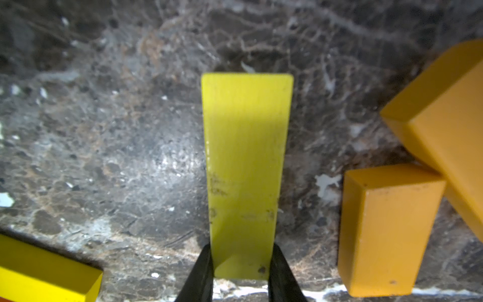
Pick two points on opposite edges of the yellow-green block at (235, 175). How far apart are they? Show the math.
True size ~ 2.8 cm
Edge pixels: (206, 175), (281, 177)
Size in the image = sqrt((281 - 206)**2 + (177 - 175)**2) = 75 px
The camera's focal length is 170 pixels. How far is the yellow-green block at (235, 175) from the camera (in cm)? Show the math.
Depth = focal length * true size / size in the image = 170 * 2.8 / 75 = 6.3 cm
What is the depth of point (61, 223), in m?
0.096
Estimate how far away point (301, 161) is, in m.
0.076
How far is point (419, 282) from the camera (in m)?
0.100
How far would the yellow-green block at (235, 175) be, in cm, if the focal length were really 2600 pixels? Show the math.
Depth = focal length * true size / size in the image = 2600 * 2.8 / 75 = 97.1 cm
